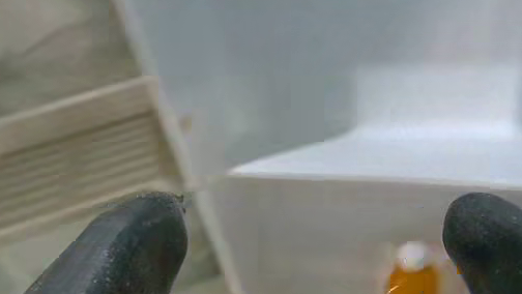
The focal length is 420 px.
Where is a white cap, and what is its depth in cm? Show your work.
Position in the image: (413, 254)
Opposite edges: (397, 256), (431, 256)
Apparent size = 431 - 397 = 34 px
Actual size ≈ 3.9 cm
Depth = focal length × actual size / apparent size = 420 × 3.9 / 34 = 48.2 cm
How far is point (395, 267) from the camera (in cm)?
50.6
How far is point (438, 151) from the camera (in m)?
0.370
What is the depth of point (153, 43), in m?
0.326
